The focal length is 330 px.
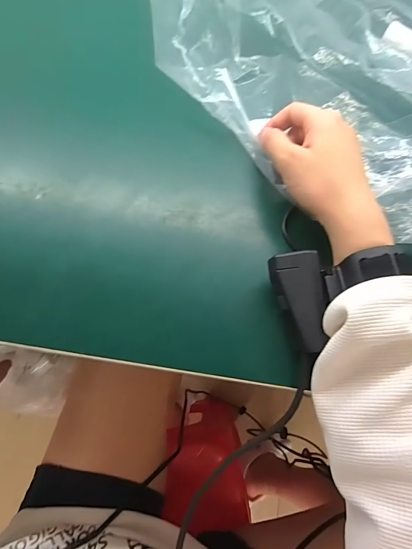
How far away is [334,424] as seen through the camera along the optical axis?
211 mm

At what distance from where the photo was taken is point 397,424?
18.6 cm

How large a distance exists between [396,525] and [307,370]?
3.61 inches

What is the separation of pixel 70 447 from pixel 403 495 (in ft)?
1.16

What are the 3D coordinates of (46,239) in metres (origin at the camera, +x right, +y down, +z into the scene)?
(-0.128, -0.029, 0.272)

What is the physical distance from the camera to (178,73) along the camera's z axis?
30.4 centimetres

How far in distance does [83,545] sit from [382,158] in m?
0.49

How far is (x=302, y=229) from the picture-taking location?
0.28 metres

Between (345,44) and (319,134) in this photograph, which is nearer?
(319,134)

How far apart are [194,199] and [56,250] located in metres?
0.12

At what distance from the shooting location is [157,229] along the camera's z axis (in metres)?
0.28

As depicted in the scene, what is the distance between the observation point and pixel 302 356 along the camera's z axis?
9.02 inches

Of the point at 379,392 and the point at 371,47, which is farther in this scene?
the point at 371,47

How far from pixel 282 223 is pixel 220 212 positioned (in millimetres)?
54

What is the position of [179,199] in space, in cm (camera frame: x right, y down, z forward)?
(-2.2, -6.6, 29.0)

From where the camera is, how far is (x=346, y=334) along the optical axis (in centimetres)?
19.3

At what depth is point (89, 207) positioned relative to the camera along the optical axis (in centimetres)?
28.3

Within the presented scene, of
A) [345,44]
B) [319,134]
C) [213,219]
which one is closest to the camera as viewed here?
[319,134]

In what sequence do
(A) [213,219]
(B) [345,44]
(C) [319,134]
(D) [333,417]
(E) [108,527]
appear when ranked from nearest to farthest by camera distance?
1. (D) [333,417]
2. (C) [319,134]
3. (A) [213,219]
4. (B) [345,44]
5. (E) [108,527]

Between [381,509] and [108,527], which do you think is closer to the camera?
[381,509]

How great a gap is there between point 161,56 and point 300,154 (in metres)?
0.17

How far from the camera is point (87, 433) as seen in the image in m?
0.40

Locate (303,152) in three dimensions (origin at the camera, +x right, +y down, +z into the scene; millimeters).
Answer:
(72, -91, 240)
